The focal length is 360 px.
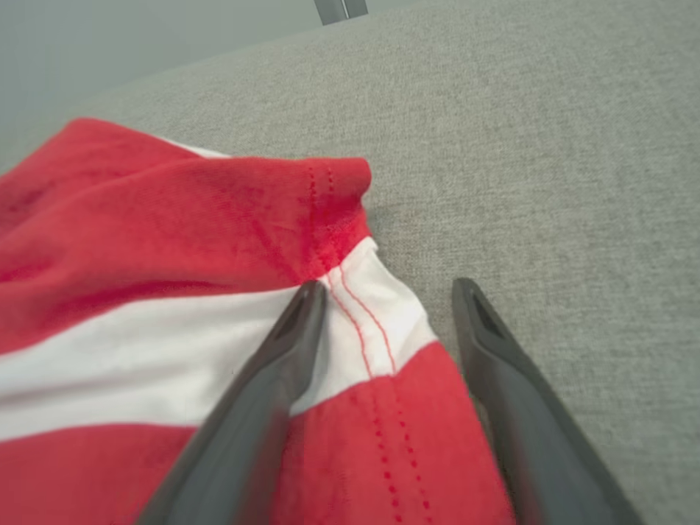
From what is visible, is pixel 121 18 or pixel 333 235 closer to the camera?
pixel 333 235

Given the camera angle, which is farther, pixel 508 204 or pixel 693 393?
pixel 508 204

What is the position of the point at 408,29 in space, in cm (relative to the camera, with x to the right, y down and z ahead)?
(3.2, -12.9, 19.8)

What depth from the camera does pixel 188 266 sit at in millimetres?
110

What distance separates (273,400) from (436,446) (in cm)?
3.6

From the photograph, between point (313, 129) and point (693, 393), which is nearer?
point (693, 393)

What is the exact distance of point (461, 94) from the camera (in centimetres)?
14.4

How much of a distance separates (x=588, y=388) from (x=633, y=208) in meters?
0.05

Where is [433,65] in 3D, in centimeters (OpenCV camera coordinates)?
(3.8, -9.1, 16.4)

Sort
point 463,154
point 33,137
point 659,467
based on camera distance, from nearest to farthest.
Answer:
point 659,467 < point 463,154 < point 33,137

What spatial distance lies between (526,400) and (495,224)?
0.05 metres

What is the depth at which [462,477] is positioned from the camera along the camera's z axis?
0.07 meters

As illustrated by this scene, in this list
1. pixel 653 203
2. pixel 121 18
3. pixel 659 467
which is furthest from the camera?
pixel 121 18

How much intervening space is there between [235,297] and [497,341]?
74 mm

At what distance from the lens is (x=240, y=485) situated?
0.205 feet

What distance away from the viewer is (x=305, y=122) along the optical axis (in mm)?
165

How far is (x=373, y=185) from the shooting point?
0.420ft

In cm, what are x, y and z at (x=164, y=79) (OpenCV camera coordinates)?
(-13.2, -13.0, 26.4)

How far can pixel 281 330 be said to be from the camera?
0.09m

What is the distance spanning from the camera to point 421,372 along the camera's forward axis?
0.09 m

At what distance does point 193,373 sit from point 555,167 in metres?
0.12

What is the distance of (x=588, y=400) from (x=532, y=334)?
0.058 feet

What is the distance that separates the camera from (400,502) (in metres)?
0.07
